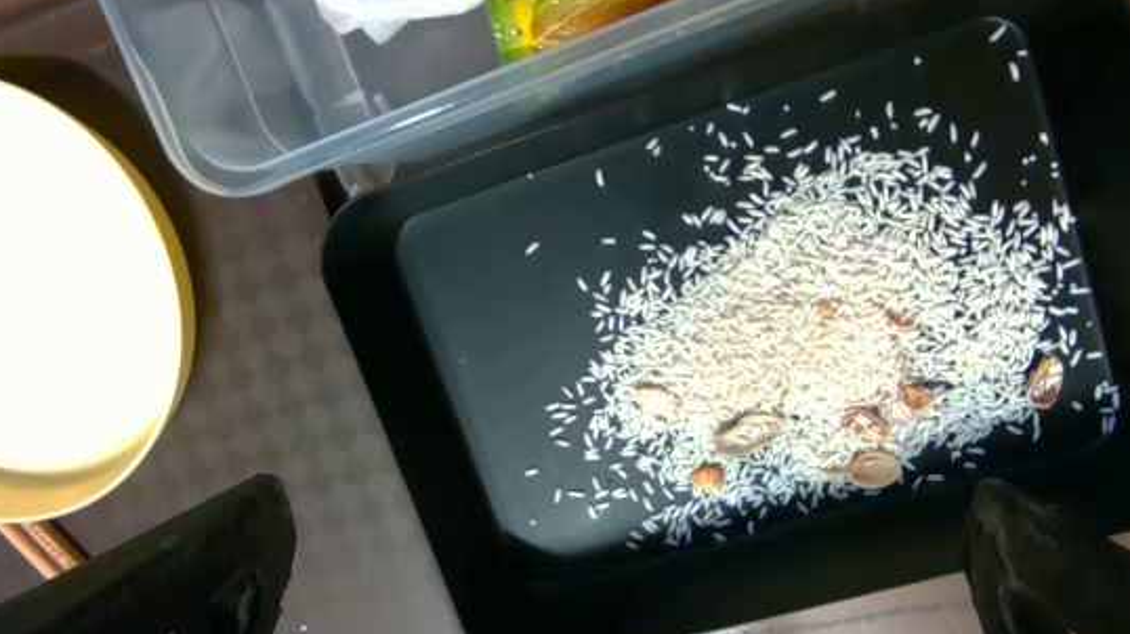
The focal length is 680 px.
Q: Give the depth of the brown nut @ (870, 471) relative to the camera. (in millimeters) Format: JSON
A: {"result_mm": 267}
